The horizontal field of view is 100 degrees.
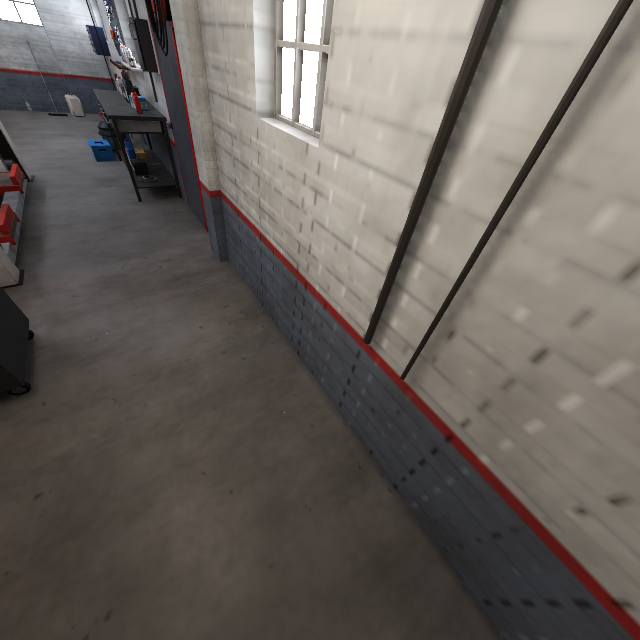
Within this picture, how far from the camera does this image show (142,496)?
138.1cm

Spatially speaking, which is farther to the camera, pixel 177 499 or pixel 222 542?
pixel 177 499

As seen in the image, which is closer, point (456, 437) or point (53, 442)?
point (456, 437)

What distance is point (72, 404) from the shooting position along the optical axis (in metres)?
1.67

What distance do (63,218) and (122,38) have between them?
3156 millimetres

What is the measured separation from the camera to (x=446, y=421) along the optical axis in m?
1.06

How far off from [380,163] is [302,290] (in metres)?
0.93

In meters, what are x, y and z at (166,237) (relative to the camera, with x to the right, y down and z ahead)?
(-1.817, -0.976, 3.179)

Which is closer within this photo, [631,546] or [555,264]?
[555,264]

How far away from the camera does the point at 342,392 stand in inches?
67.70

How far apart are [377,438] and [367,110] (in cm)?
153.4

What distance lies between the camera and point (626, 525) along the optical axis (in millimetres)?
670

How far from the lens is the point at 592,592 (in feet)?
2.60

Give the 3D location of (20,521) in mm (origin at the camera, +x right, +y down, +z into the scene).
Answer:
(-1400, 942, 1255)

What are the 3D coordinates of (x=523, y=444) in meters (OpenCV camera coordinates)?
(0.626, 0.383, 0.826)

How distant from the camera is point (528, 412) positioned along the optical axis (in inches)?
30.84

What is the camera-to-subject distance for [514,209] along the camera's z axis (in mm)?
658

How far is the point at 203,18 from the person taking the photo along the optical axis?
1705 mm

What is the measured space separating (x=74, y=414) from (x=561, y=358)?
2.35m

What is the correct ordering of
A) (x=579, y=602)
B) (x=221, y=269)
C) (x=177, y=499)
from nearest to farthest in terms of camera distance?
(x=579, y=602), (x=177, y=499), (x=221, y=269)

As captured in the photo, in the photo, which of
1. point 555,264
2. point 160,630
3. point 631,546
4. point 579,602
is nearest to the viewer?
point 555,264

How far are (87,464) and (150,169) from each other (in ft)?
14.42

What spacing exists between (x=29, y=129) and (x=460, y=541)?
9161mm
